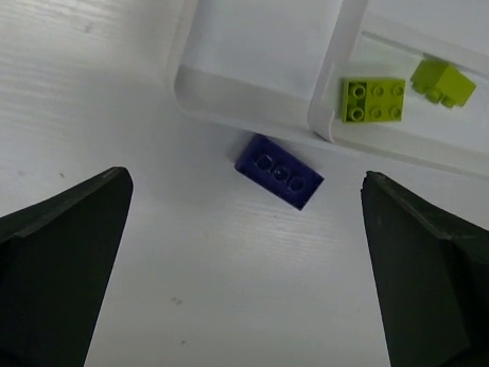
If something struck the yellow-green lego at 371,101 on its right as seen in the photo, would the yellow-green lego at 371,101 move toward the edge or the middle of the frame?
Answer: The middle.
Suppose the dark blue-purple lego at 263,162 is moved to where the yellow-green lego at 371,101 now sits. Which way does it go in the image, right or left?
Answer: Right.
